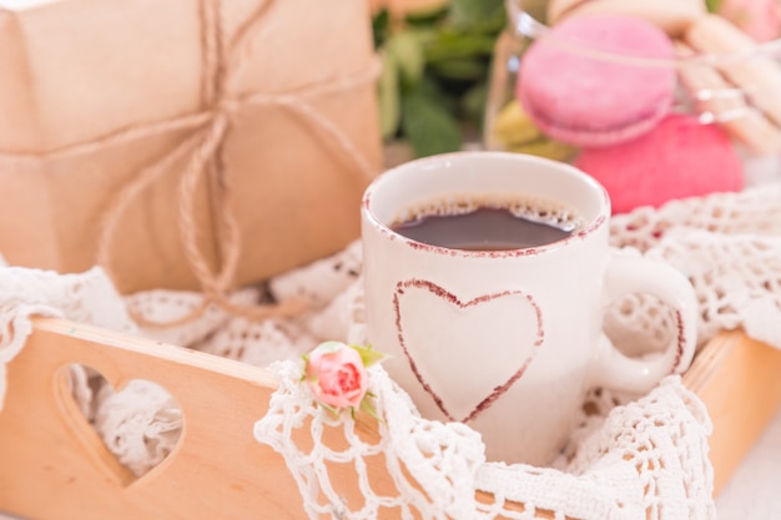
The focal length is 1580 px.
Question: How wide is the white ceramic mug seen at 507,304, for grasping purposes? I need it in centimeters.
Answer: 8.4 centimeters.

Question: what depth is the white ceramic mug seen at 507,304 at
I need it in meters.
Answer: 0.449 meters.

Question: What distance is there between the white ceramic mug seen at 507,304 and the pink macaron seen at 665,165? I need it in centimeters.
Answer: 13.8 centimeters.

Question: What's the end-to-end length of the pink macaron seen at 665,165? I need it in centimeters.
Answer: 5.8 centimeters.

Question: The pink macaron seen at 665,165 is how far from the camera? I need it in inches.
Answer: 22.1 inches.

